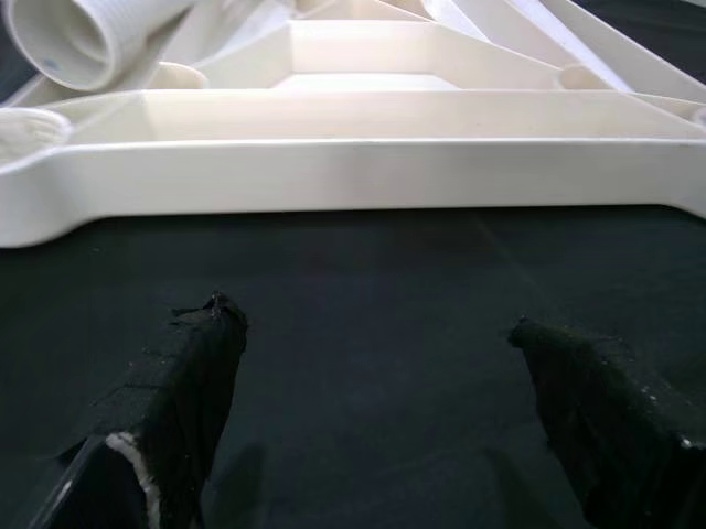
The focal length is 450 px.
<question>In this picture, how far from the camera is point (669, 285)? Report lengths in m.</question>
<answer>0.186 meters.</answer>
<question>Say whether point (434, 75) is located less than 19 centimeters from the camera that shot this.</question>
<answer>No.</answer>
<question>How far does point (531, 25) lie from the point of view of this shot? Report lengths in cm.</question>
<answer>29.0 centimeters.</answer>
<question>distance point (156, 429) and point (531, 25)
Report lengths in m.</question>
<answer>0.321 meters.</answer>
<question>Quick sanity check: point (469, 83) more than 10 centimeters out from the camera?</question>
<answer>Yes.</answer>
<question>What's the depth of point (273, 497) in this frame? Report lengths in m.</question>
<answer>0.123 meters.</answer>
